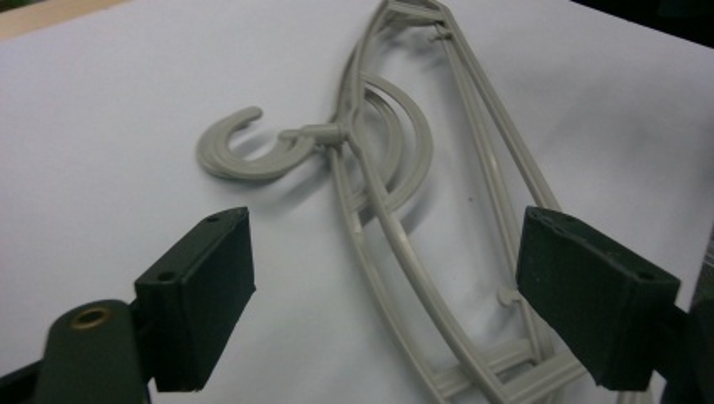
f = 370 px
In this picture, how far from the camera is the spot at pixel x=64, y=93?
The distance from the camera to the spot at pixel x=64, y=93 is 10.6 inches.
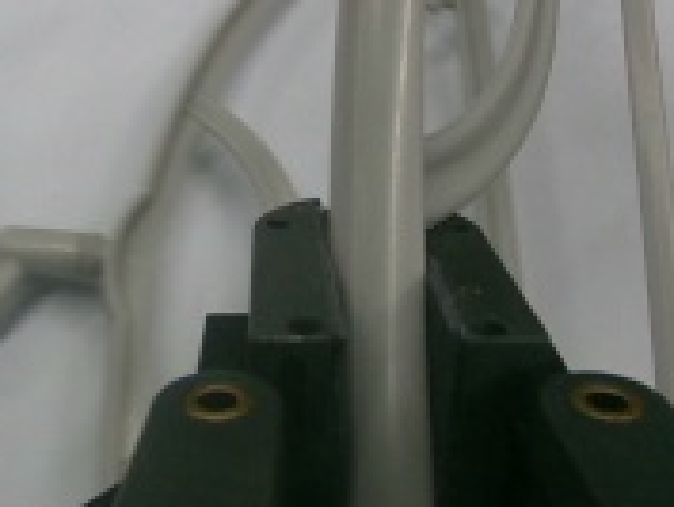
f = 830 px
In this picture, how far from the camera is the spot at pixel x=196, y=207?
The distance from the camera to the spot at pixel x=196, y=207 is 9.8 inches.
